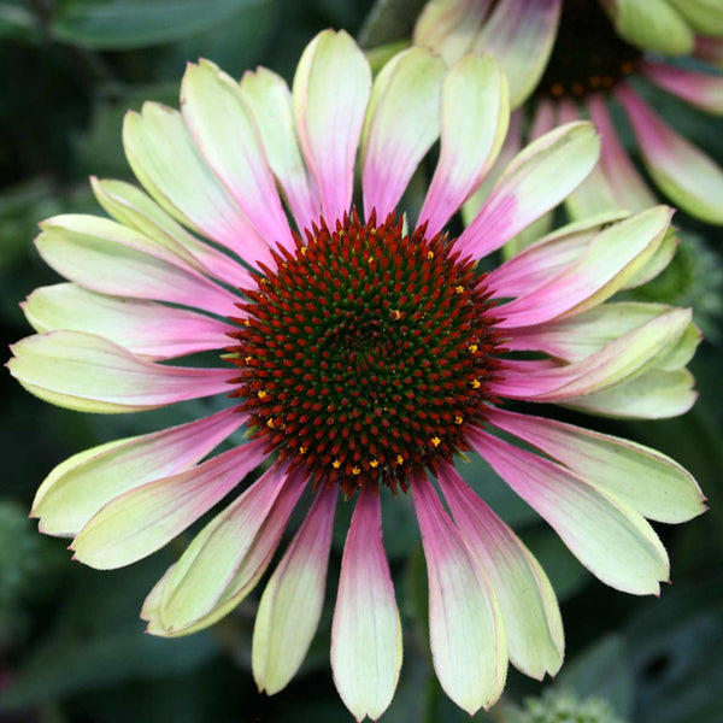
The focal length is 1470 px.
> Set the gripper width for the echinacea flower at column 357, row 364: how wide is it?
~0.090 m
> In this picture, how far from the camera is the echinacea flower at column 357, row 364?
~0.191 m
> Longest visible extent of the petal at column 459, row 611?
~0.030 m
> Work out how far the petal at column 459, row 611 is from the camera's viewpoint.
~0.183 m
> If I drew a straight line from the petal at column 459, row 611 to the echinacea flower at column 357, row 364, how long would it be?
~0.034 m
